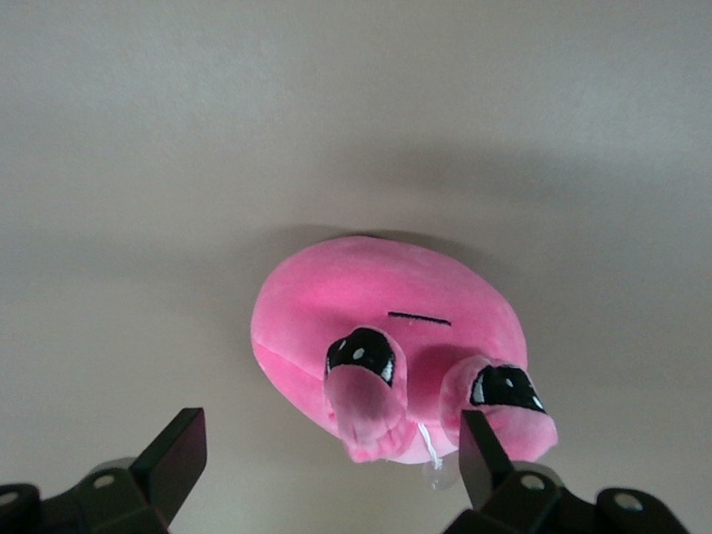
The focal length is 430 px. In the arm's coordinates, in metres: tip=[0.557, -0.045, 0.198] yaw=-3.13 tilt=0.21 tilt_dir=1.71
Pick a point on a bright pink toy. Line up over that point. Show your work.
Bright pink toy: at (379, 334)
Spot straight below the gripper: (334, 382)
Error right in the picture ≈ 0.023 m
Error up in the picture ≈ 0.014 m
Picture right, in the arm's axes = (cos(yaw), sin(yaw)) = (cos(-3.13), sin(-3.13)) = (-1.000, -0.012)
Picture up, in the arm's axes = (-sin(yaw), cos(yaw)) = (0.012, -1.000)
Move = error right × picture right + error up × picture up = 0.023 × (-1.000, -0.012) + 0.014 × (0.012, -1.000) = (-0.023, -0.014) m
Target = tip + move = (0.557, -0.045) + (-0.023, -0.014) = (0.534, -0.059) m
Distance to move = √((-0.023)² + (-0.014)²) = 0.027 m
Lined up before the move (within 0.02 m)? 0.027 ≥ 0.02, so no
